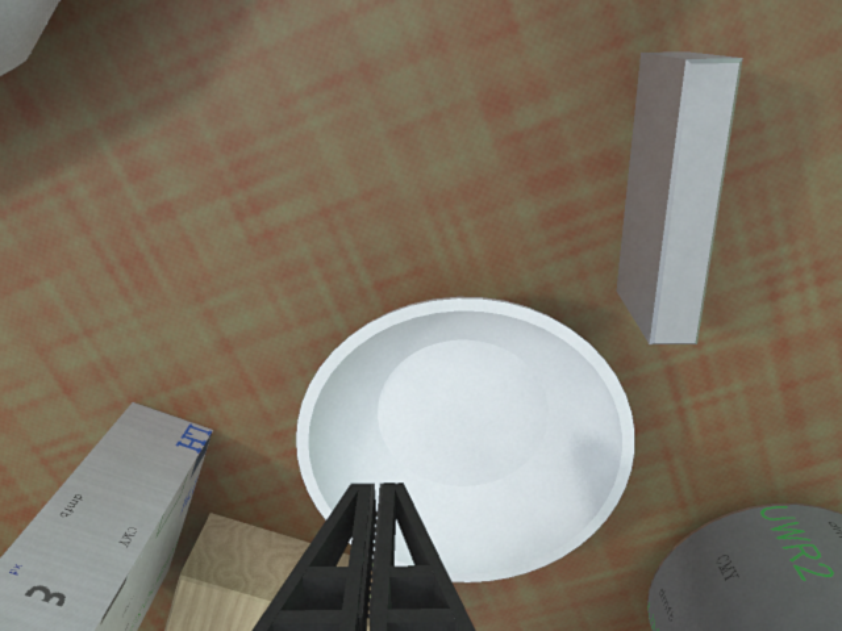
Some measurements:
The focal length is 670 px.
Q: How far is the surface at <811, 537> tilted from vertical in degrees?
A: 0
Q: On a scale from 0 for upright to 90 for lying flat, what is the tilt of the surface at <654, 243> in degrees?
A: 0
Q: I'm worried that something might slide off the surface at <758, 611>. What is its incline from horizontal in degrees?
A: 90
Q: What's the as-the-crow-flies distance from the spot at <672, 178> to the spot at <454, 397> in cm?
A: 8.4
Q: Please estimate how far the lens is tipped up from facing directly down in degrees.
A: 23
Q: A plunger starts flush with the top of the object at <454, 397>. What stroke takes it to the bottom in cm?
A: 1.8
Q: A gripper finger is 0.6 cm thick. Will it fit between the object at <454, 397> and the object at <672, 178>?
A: yes
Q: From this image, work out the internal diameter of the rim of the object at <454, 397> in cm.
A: 8.0
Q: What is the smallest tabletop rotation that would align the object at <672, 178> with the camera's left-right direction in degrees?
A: 89
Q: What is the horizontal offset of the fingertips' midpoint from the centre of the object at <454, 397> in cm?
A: 2.6
